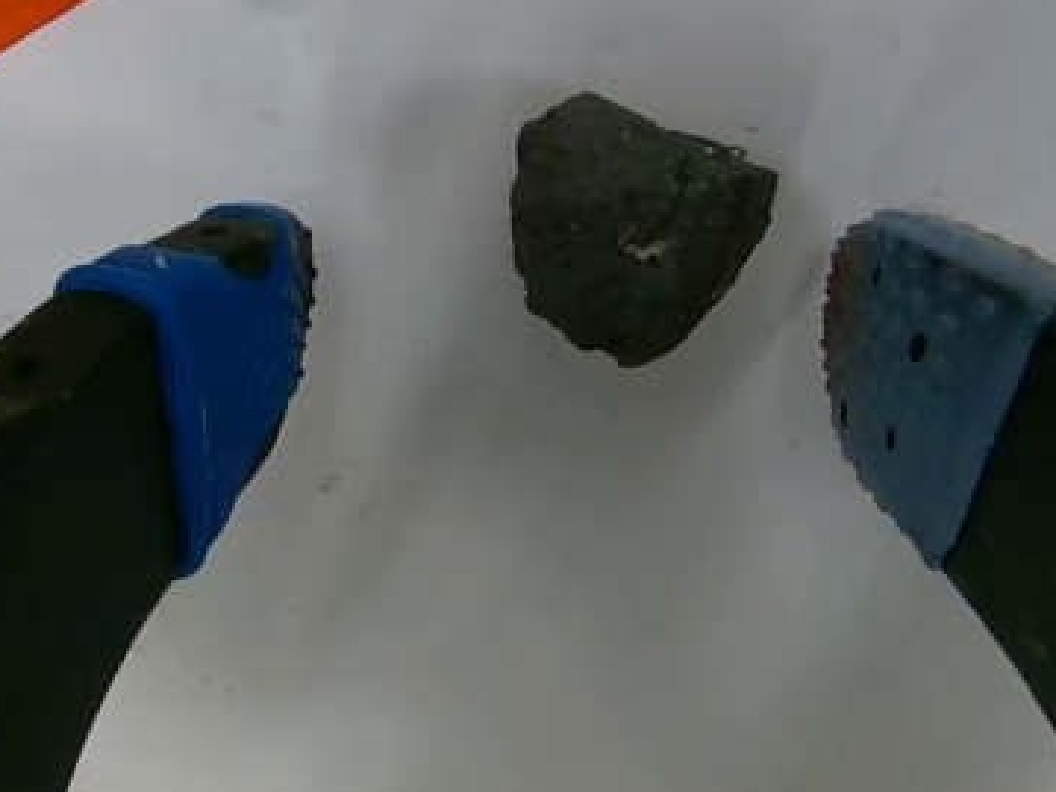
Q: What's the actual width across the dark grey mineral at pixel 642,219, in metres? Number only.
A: 0.023
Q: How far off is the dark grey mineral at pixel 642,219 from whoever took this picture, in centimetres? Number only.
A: 10.5
